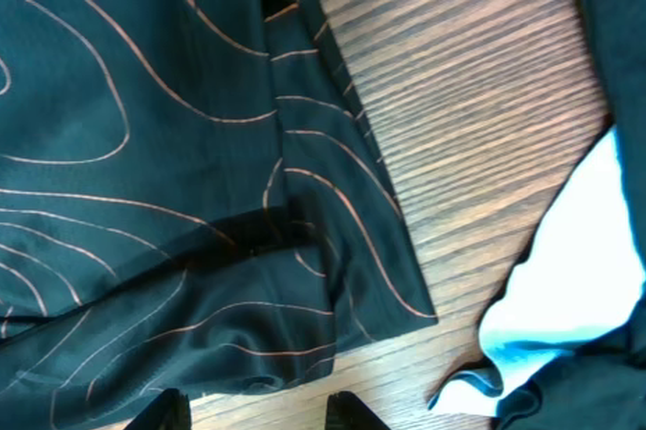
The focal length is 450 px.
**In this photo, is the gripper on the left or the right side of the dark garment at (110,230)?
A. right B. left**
A

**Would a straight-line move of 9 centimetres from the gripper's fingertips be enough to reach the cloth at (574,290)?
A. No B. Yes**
A

